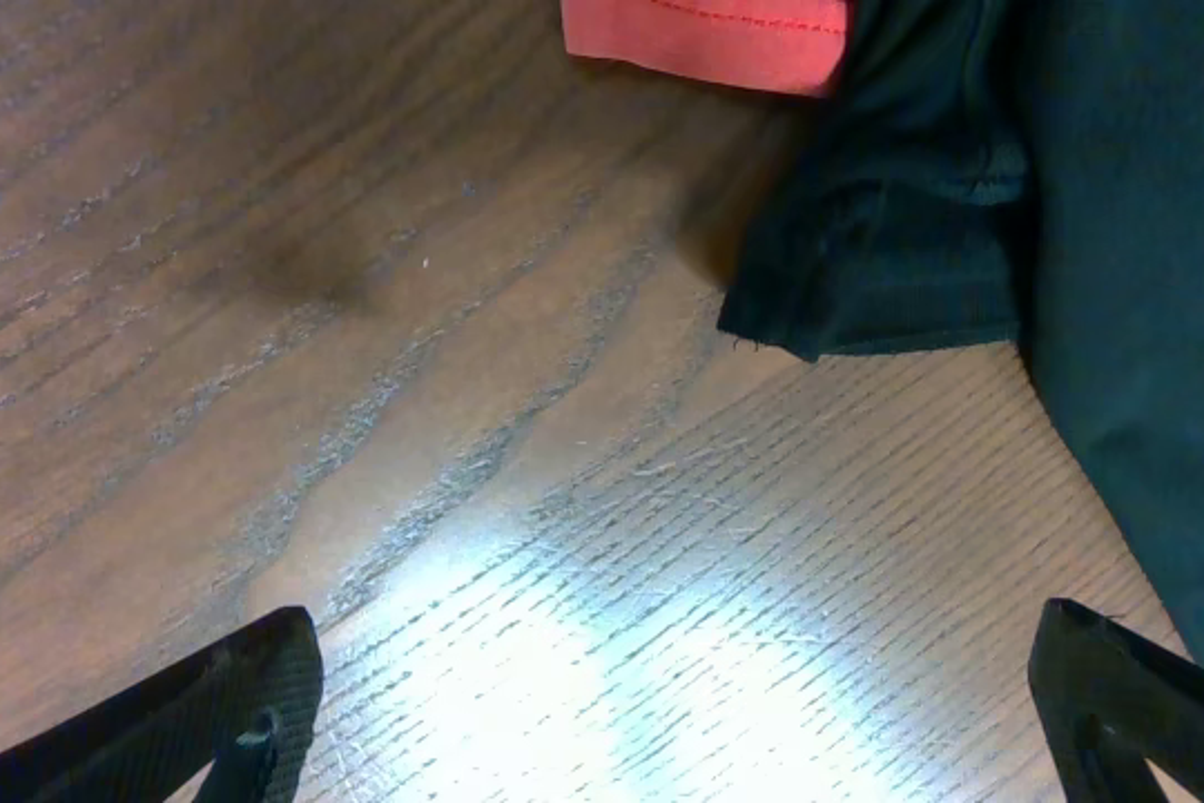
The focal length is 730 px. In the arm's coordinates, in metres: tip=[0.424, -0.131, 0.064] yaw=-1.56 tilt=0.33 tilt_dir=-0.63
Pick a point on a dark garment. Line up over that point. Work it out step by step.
Dark garment: at (1198, 130)
Spot straight below the gripper: (605, 495)
Error right in the picture ≈ 0.117 m
Error up in the picture ≈ 0.080 m
Picture right, in the arm's axes = (cos(yaw), sin(yaw)) = (cos(-1.56), sin(-1.56)) = (0.011, -1.000)
Picture up, in the arm's axes = (-sin(yaw), cos(yaw)) = (1.000, 0.011)
Move = error right × picture right + error up × picture up = 0.117 × (0.011, -1.000) + 0.080 × (1.000, 0.011) = (0.081, -0.116) m
Goal = tip + move = (0.424, -0.131) + (0.081, -0.116) = (0.505, -0.247) m
Distance to move = √(0.081² + (-0.116)²) = 0.141 m
Already lined up (within 0.02 m)? 0.141 ≥ 0.02, so no
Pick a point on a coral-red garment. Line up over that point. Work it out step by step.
Coral-red garment: at (743, 43)
Spot straight below the gripper: (605, 495)
Error right in the picture ≈ 0.025 m
Error up in the picture ≈ 0.095 m
Picture right, in the arm's axes = (cos(yaw), sin(yaw)) = (cos(-1.56), sin(-1.56)) = (0.011, -1.000)
Picture up, in the arm's axes = (-sin(yaw), cos(yaw)) = (1.000, 0.011)
Move = error right × picture right + error up × picture up = 0.025 × (0.011, -1.000) + 0.095 × (1.000, 0.011) = (0.095, -0.024) m
Goal = tip + move = (0.424, -0.131) + (0.095, -0.024) = (0.519, -0.155) m
Distance to move = √(0.095² + (-0.024)²) = 0.098 m
Already lined up (within 0.02 m)? 0.098 ≥ 0.02, so no
